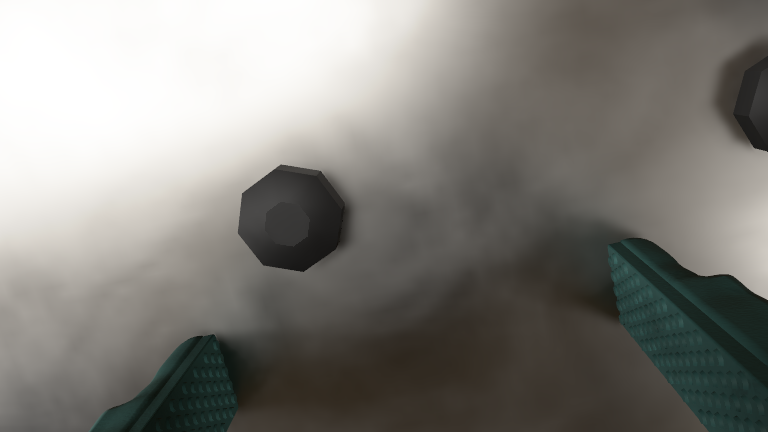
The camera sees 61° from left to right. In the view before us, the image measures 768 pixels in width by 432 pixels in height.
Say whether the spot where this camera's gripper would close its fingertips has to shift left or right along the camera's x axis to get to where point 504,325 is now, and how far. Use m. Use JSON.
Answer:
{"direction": "right", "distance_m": 0.025}

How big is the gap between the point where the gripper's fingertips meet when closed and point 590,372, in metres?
0.051

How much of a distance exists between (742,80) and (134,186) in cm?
16.0

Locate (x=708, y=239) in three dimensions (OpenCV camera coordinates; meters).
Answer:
(0.086, 0.006, 0.173)

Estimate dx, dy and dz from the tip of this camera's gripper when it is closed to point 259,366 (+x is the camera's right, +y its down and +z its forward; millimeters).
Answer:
(-44, 12, 5)

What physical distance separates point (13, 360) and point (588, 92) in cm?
17.7

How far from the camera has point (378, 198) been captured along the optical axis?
175 mm

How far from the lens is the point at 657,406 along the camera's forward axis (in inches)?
7.29

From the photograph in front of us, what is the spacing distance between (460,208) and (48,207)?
0.112 metres

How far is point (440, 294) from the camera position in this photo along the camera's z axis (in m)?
0.180

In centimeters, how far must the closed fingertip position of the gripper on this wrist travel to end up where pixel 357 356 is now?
1.8

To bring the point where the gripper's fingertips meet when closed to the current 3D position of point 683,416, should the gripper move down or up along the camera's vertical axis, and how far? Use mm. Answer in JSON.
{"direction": "down", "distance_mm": 25}

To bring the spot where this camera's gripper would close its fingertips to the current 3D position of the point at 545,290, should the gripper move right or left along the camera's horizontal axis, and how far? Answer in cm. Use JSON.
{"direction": "right", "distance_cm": 3.5}

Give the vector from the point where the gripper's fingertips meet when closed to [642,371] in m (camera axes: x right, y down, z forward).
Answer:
(0.064, 0.012, 0.000)

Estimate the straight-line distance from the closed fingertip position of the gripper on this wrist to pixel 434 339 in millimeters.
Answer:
6

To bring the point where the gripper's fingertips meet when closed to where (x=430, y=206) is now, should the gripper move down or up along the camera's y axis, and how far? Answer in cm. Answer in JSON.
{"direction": "up", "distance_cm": 3.4}

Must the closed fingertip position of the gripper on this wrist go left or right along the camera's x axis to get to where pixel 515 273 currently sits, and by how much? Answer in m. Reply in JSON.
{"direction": "right", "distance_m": 0.027}

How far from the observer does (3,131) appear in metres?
0.175

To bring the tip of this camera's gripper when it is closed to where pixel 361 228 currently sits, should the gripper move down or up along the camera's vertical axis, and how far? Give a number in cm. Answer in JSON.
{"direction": "up", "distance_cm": 2.8}

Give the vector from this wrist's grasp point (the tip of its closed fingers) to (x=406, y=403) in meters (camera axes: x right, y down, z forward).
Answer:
(-0.002, 0.022, 0.005)
